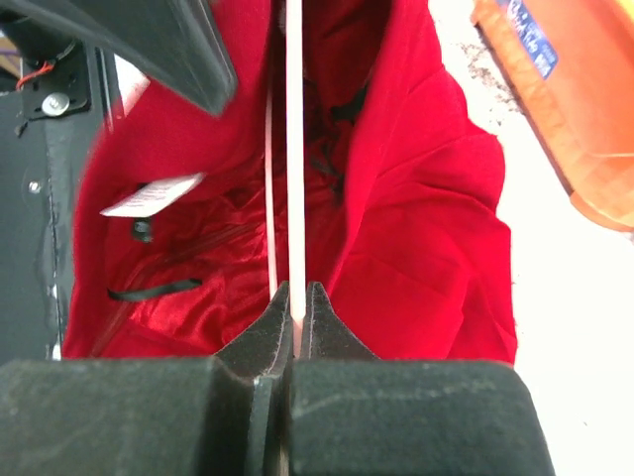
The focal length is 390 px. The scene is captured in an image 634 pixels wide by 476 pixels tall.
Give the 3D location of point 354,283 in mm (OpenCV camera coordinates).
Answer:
(27, 34, 305)

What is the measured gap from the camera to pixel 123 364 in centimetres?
3.4

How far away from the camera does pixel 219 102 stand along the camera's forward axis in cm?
9.4

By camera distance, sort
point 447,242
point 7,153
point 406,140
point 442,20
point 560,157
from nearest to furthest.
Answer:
point 406,140 → point 447,242 → point 560,157 → point 7,153 → point 442,20

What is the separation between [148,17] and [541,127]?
0.401m

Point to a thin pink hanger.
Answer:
(293,149)

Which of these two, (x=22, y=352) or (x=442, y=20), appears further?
(x=442, y=20)

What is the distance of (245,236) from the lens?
0.312m

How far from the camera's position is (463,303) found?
30.4 cm

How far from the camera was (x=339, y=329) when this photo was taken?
0.096 meters

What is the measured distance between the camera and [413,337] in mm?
285

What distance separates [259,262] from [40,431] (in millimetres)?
284

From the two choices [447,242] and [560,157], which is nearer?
[447,242]

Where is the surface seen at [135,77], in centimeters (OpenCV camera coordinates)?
(-21.6, -18.9, 45.0)

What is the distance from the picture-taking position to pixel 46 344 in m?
0.341

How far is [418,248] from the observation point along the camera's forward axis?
315mm

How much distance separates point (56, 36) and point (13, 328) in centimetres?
32.1

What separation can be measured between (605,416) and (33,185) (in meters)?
0.573
